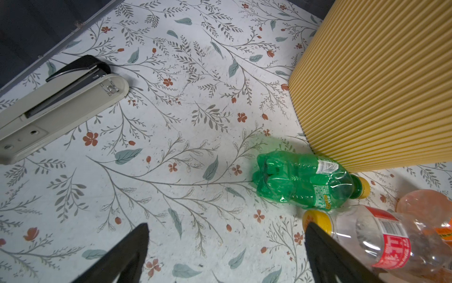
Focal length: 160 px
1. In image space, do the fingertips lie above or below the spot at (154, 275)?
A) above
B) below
A) above
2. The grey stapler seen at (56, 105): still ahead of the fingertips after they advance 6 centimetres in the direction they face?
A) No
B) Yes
B) Yes
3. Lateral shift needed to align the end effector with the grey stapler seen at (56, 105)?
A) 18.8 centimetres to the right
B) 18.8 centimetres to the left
B) 18.8 centimetres to the left
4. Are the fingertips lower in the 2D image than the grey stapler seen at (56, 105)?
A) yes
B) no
A) yes
